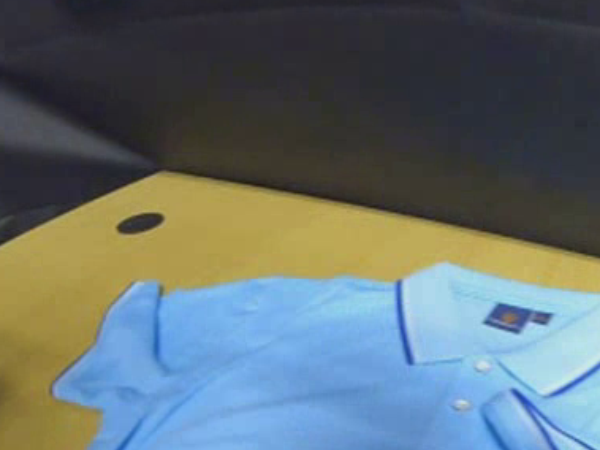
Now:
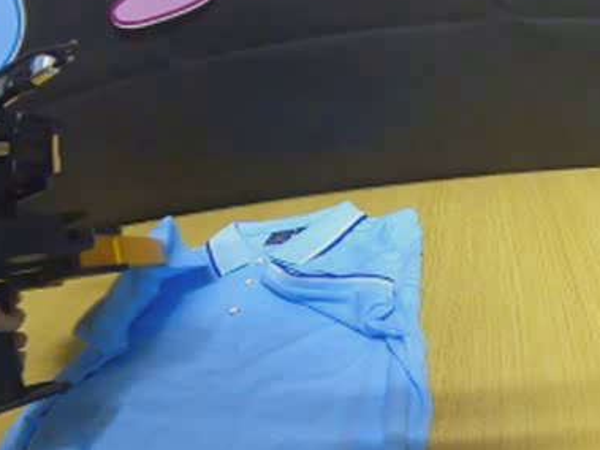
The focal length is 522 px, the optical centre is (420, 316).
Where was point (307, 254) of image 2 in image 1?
[552, 377]
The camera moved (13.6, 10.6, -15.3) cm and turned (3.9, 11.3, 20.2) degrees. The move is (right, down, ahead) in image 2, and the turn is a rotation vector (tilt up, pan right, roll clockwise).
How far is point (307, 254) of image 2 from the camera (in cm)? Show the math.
Match in image 1: (552, 377)
Lens distortion: too large to triangulate
Estimated depth ≈ 46.4 cm
